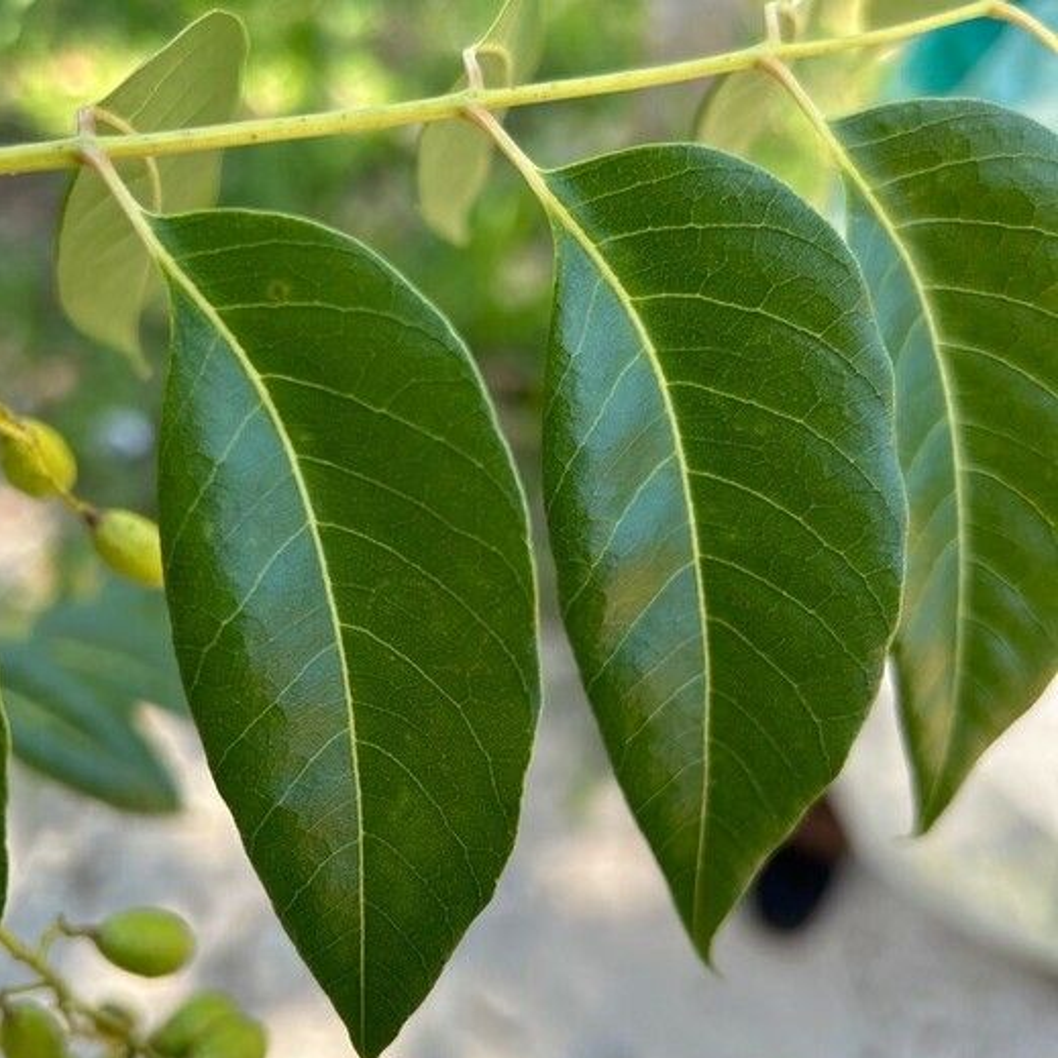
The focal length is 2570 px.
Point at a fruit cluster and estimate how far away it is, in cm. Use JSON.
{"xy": [115, 1048], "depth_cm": 30.2}
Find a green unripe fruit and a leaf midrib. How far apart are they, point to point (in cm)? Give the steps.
Green unripe fruit: pixel (145, 940), depth ≈ 29.2 cm
Leaf midrib: pixel (319, 557), depth ≈ 22.6 cm
Gap across the image ≈ 4.8 cm
Depth gap = 29.2 - 22.6 = 6.6 cm
Total distance = √(gap across the image² + depth gap²) = √(4.8² + 6.6²) = 8.2 cm
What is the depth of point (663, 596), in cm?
23.4
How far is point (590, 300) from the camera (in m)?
0.234
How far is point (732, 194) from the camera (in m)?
0.234
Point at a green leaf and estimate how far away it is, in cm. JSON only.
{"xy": [347, 598], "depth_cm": 22.6}
